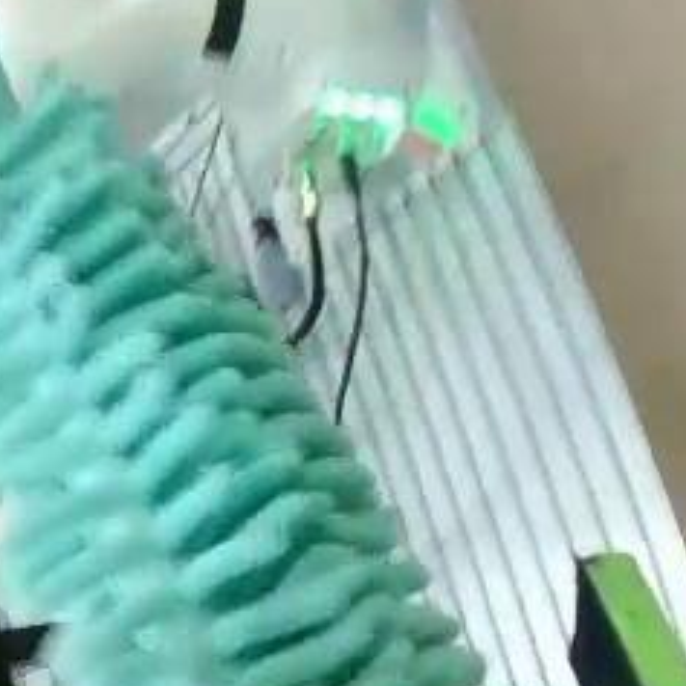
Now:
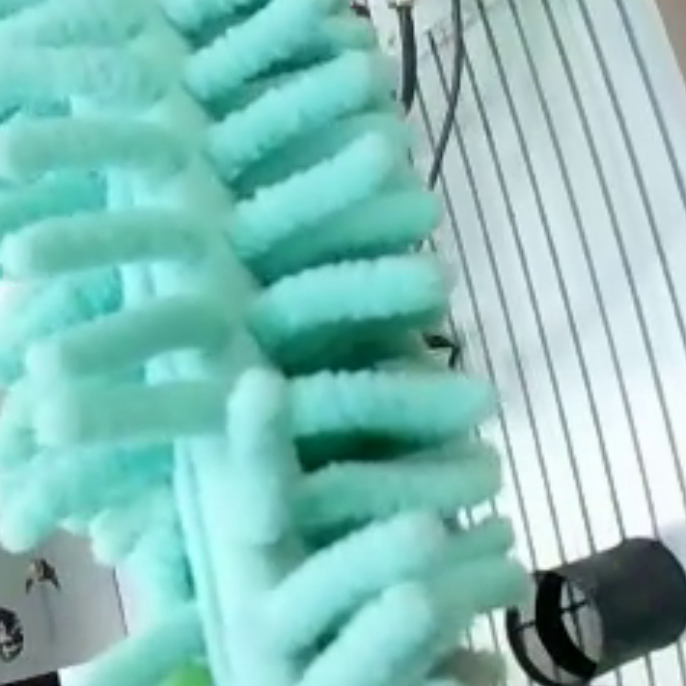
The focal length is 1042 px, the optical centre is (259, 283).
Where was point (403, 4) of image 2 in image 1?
[309, 219]
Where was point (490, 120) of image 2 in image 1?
[397, 319]
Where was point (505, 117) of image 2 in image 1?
[411, 316]
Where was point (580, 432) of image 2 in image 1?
[503, 607]
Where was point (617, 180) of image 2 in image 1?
[520, 373]
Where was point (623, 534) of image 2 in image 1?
out of view
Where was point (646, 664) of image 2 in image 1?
out of view
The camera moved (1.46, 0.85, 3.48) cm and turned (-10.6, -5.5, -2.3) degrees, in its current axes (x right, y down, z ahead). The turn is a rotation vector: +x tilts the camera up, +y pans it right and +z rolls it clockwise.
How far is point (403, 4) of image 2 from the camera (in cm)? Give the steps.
Match in image 1: (309, 219)
Lens distortion: too large to triangulate
Depth: about 78.9 cm
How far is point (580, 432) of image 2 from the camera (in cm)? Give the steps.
Match in image 1: (503, 607)
Lens distortion: too large to triangulate
Depth: about 71.5 cm
